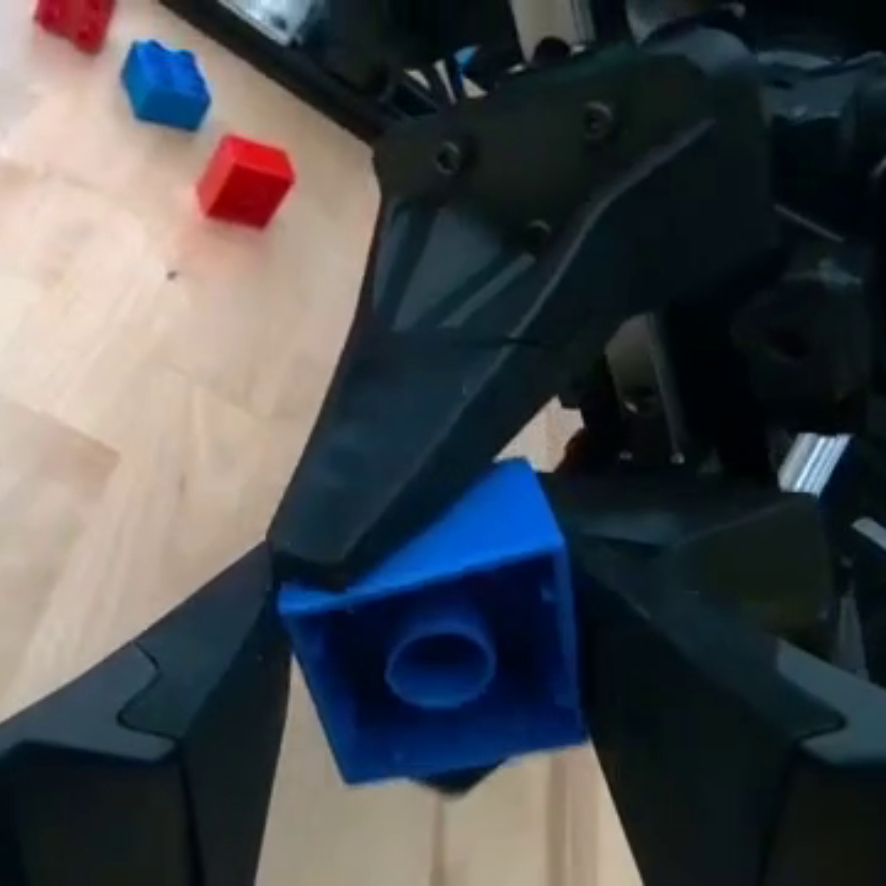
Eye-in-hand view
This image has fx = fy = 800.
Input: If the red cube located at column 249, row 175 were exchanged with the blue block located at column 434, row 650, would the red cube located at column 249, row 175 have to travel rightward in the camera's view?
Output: yes
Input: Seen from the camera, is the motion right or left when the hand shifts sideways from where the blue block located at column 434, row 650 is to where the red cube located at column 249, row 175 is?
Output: left
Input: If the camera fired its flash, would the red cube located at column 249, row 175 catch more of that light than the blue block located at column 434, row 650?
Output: no
